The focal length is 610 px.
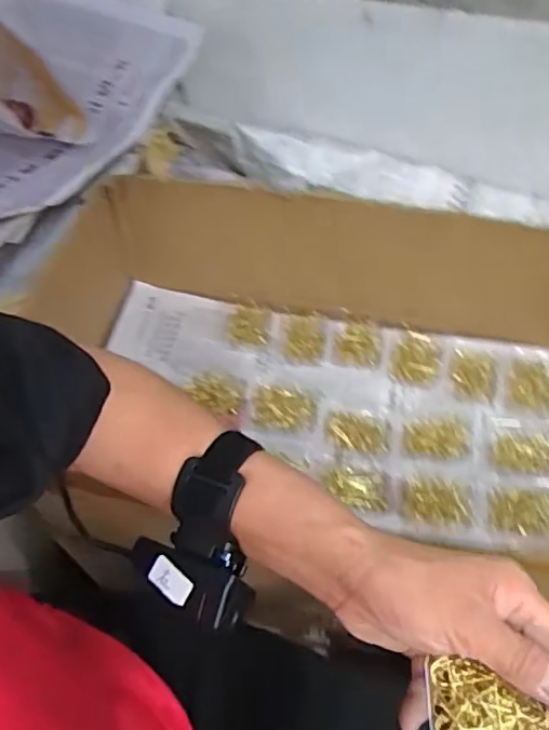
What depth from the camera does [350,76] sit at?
2.348 ft

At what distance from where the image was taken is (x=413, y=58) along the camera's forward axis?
67.1cm

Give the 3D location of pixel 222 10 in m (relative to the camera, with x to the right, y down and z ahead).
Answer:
(-0.057, -0.390, 0.727)

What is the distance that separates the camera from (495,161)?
28.40 inches

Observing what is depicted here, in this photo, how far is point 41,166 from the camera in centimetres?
62.6

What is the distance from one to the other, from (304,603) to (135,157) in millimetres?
518

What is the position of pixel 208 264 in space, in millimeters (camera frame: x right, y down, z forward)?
(-77, -115, 740)

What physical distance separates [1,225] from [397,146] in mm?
453

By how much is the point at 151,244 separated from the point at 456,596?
58.2cm

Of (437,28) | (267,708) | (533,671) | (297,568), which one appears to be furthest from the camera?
(437,28)

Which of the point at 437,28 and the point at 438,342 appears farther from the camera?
the point at 438,342

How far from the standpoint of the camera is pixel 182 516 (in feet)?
1.068

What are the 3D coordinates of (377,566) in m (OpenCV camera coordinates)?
(0.049, 0.095, 0.278)

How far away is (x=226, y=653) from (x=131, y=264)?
468 millimetres

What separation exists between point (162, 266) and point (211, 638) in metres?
0.433

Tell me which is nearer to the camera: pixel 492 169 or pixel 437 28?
pixel 437 28

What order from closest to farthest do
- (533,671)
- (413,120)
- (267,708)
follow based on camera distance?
(533,671), (267,708), (413,120)

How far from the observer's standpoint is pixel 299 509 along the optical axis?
304 mm

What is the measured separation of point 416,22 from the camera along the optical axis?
2.112 feet

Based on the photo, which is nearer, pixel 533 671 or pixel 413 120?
pixel 533 671

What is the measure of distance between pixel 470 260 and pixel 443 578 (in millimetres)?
441

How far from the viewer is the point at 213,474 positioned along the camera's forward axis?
31.9 centimetres

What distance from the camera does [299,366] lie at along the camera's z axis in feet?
2.359
